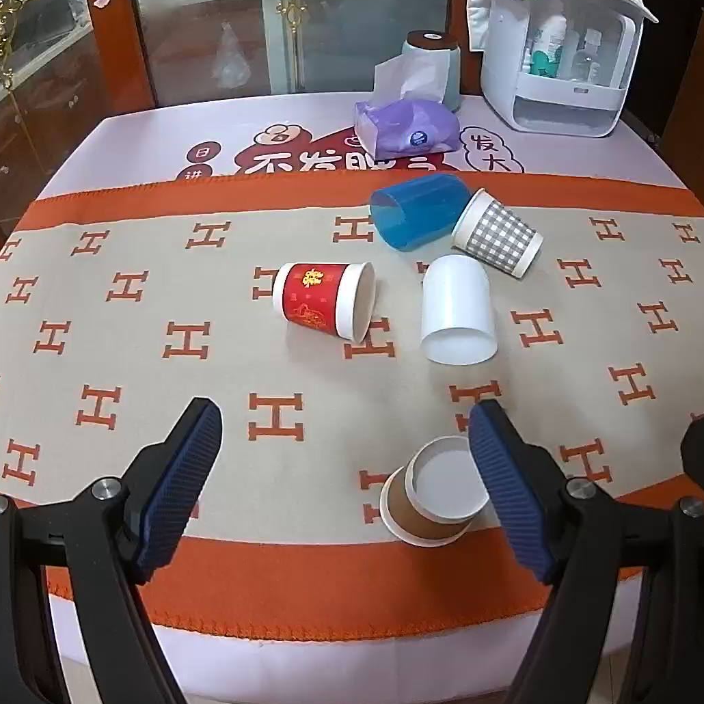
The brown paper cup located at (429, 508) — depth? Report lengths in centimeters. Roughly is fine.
22
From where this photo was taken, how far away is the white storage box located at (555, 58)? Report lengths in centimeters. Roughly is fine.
57
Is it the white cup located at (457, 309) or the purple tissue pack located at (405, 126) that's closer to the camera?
white cup
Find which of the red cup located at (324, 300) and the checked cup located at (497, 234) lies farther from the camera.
checked cup
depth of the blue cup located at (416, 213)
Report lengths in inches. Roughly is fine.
17
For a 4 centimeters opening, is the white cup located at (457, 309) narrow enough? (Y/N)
N.
